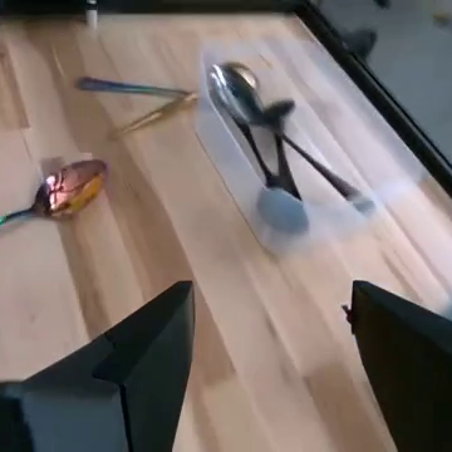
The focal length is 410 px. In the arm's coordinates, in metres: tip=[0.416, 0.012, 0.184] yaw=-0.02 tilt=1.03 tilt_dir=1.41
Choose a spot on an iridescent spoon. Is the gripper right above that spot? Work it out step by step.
Iridescent spoon: at (69, 188)
Where the gripper would land: (190, 434)
Gap right in the picture ≈ -0.110 m
Gap up in the picture ≈ 0.164 m
Picture right, in the arm's axes = (cos(yaw), sin(yaw)) = (cos(-0.02), sin(-0.02)) = (1.000, -0.020)
Picture up, in the arm's axes = (-sin(yaw), cos(yaw)) = (0.020, 1.000)
Move = gap right × picture right + gap up × picture up = -0.110 × (1.000, -0.020) + 0.164 × (0.020, 1.000) = (-0.107, 0.166) m
Target = tip + move = (0.416, 0.012) + (-0.107, 0.166) = (0.309, 0.178) m
Distance to move = √((-0.107)² + 0.166²) = 0.197 m
Lined up (within 0.02 m)? 0.197 ≥ 0.02, so no
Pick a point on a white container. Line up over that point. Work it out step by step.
White container: at (337, 126)
Where the gripper would land: (190, 434)
Gap right in the picture ≈ 0.148 m
Gap up in the picture ≈ 0.337 m
Picture right, in the arm's axes = (cos(yaw), sin(yaw)) = (cos(-0.02), sin(-0.02)) = (1.000, -0.020)
Picture up, in the arm's axes = (-sin(yaw), cos(yaw)) = (0.020, 1.000)
Move = gap right × picture right + gap up × picture up = 0.148 × (1.000, -0.020) + 0.337 × (0.020, 1.000) = (0.155, 0.334) m
Target = tip + move = (0.416, 0.012) + (0.155, 0.334) = (0.571, 0.346) m
Distance to move = √(0.155² + 0.334²) = 0.368 m
Lined up before moving (within 0.02 m)? 0.368 ≥ 0.02, so no
